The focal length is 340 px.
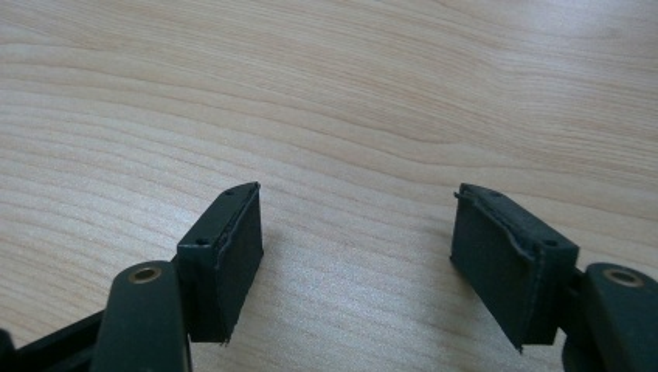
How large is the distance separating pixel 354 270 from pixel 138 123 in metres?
0.102

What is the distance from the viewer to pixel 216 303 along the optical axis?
0.065 meters

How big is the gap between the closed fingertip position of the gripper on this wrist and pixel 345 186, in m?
0.009

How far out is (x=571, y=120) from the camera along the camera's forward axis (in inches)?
5.25

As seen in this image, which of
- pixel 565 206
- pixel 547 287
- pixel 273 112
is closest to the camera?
pixel 547 287

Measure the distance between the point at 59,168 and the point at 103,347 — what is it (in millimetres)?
105

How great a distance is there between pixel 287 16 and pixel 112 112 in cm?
9.3

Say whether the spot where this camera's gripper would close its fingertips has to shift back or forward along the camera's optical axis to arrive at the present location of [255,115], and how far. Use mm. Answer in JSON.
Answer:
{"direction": "forward", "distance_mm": 23}

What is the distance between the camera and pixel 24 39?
16.0cm

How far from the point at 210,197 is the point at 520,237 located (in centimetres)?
9.3

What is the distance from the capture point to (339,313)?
0.319ft

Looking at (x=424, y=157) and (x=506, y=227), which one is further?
(x=424, y=157)

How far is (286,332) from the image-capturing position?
0.310 ft

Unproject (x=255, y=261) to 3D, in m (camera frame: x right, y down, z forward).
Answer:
(-0.021, 0.022, 0.098)

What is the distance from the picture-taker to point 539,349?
0.261 ft

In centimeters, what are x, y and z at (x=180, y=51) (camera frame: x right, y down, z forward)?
(-6.8, -6.2, 15.5)

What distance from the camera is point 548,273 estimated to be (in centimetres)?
6.3

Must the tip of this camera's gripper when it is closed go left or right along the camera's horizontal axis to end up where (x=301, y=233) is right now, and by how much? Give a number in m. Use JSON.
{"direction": "left", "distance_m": 0.017}

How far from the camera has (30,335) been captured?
0.093 metres

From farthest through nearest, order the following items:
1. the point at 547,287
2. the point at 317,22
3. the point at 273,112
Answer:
the point at 317,22 > the point at 273,112 > the point at 547,287

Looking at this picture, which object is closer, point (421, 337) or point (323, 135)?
point (421, 337)

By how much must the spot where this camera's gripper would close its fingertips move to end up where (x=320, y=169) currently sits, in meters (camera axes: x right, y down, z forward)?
(-0.012, -0.012, 0.010)

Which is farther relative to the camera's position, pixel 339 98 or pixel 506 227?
pixel 339 98

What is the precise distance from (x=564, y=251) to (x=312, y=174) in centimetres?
7.9

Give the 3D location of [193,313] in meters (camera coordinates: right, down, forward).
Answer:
(-0.027, 0.025, 0.066)

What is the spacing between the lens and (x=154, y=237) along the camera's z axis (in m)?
0.109

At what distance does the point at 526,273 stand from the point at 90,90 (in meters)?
0.170
